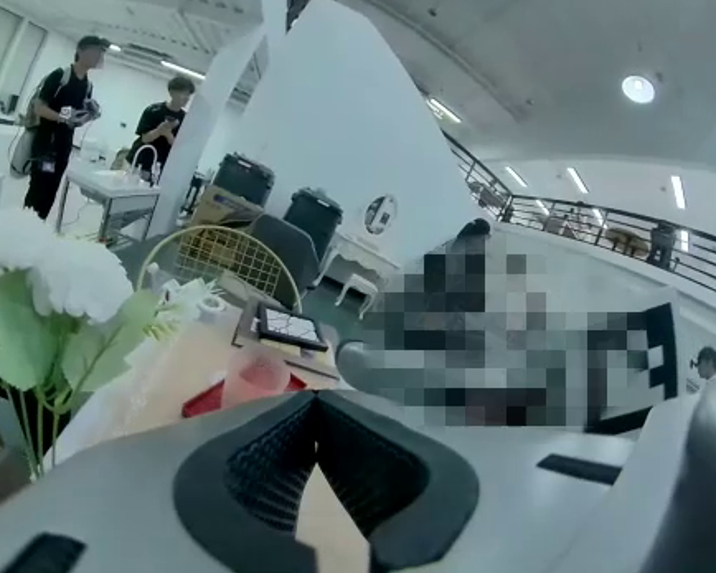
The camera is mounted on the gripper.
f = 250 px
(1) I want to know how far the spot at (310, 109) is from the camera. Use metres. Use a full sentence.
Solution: The spot at (310, 109) appears at a camera distance of 2.54 m.
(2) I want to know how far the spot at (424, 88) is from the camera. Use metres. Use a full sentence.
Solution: The spot at (424, 88) appears at a camera distance of 4.18 m.
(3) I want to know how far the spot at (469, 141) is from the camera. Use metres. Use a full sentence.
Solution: The spot at (469, 141) appears at a camera distance of 4.80 m.
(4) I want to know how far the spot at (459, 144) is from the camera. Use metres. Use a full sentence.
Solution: The spot at (459, 144) appears at a camera distance of 4.78 m.
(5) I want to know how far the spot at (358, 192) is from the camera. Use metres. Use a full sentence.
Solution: The spot at (358, 192) appears at a camera distance of 3.09 m.
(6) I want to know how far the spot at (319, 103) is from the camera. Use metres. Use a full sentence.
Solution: The spot at (319, 103) appears at a camera distance of 2.54 m.
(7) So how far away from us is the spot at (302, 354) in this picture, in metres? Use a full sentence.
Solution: The photo places the spot at (302, 354) at a depth of 0.48 m.
